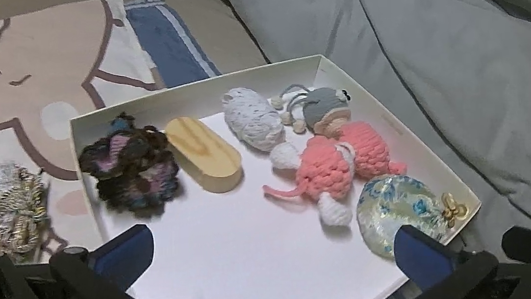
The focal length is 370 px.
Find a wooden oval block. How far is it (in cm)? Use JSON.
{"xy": [206, 155], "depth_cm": 33.8}
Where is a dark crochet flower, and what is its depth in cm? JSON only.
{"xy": [134, 161], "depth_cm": 27.8}
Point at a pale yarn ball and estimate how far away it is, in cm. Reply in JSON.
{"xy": [253, 119], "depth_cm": 36.7}
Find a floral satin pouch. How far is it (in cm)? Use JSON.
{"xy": [395, 212], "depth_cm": 32.4}
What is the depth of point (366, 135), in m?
0.363
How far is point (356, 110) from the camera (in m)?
0.436
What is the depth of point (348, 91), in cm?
43.8
